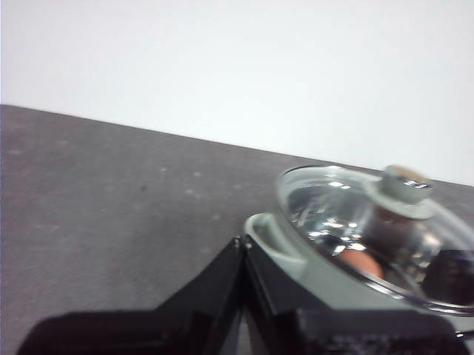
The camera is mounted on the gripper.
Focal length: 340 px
**If the lid seen at x=349, y=221 were slid sideways to the nearer side edge of the photo, which edge would it reach, left or right?**
right

**Left or right: which direction should I push the steamer seen at x=326, y=285 to close its gap with the photo's centre line?**
left

**Turning the photo upside down by flipping it top to bottom, on which side would the lid seen at x=349, y=221 appear, right or left?**
right

**If the lid seen at x=349, y=221 were picked up and set down right beside the steamer seen at x=326, y=285, would it have moved mostly toward the camera or away from the camera?**
toward the camera

